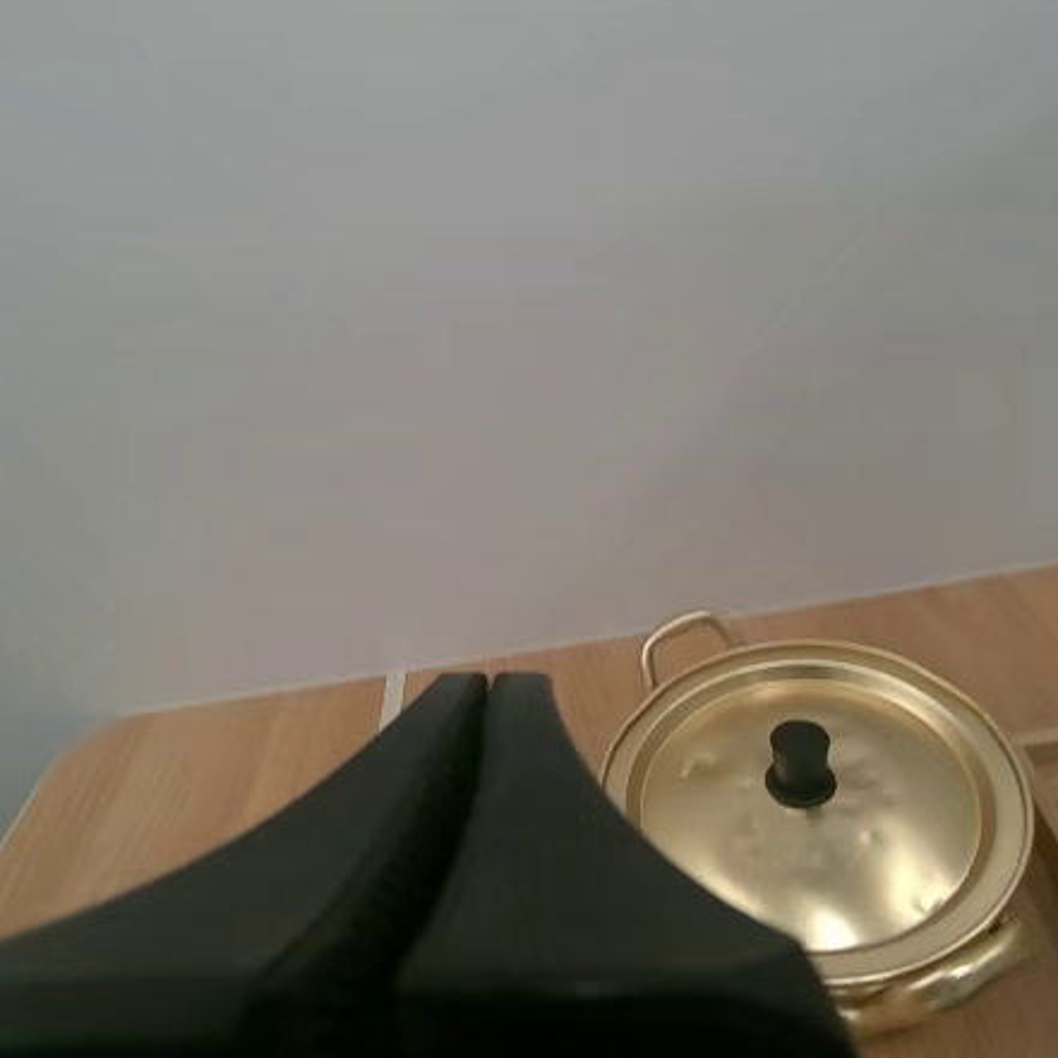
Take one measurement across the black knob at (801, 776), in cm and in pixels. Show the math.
Physical size ≈ 3.3 cm
Edges: (801, 720), (801, 807)
Apparent size = 807 − 720 = 87 px
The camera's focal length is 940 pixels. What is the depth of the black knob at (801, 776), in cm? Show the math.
Depth = focal length × physical size / apparent size = 940 × 3.3 / 87 = 35.7 cm
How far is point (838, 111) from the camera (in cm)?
43.1
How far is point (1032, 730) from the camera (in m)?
0.470
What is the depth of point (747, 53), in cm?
41.5
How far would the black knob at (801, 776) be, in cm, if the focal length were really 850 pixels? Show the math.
Depth = focal length × physical size / apparent size = 850 × 3.3 / 87 = 32.2 cm
